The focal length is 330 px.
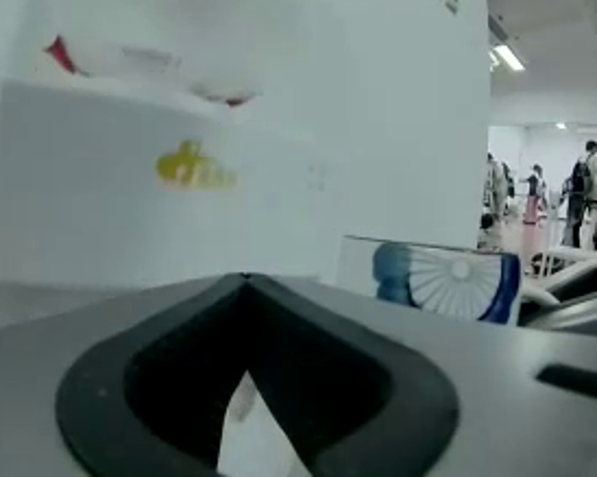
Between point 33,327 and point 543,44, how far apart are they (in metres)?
6.829

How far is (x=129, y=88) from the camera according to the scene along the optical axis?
0.222 meters

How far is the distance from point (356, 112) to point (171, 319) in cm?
66.5

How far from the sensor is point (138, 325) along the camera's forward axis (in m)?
0.086

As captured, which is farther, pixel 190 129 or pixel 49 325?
pixel 190 129

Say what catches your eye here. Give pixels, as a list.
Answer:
- cup (434, 279)

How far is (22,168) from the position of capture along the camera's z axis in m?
0.125

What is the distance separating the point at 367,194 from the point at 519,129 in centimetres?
671.3

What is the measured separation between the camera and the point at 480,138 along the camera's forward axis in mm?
1190

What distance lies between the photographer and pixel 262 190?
22.2cm

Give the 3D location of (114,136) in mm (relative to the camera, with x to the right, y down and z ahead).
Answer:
(-96, -49, 149)

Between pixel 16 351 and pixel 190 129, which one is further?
pixel 190 129

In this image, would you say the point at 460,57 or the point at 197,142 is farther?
the point at 460,57

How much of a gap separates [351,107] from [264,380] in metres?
0.641

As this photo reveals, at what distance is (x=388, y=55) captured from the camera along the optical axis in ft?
2.323

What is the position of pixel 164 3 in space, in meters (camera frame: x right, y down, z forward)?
(-0.097, -0.168, 0.184)

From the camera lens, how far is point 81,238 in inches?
6.13

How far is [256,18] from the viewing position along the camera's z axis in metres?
0.220
